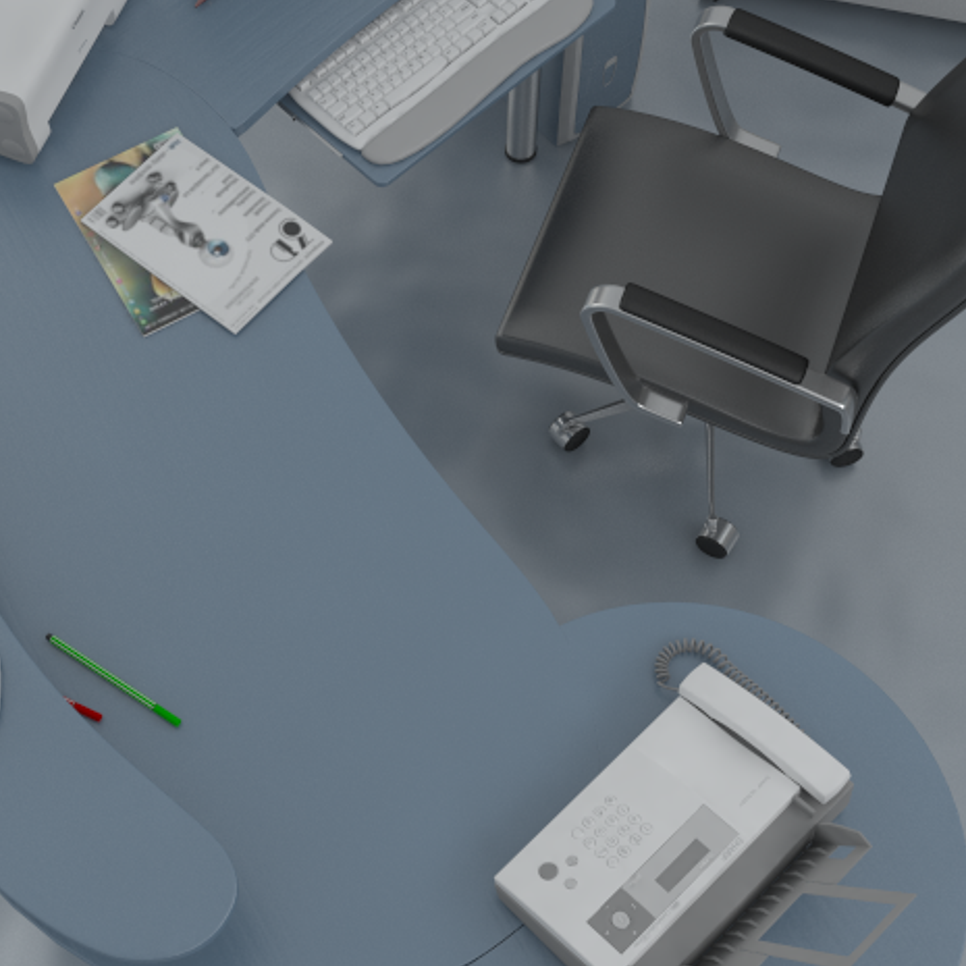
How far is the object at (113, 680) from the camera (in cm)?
227.0
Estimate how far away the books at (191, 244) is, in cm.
259.2
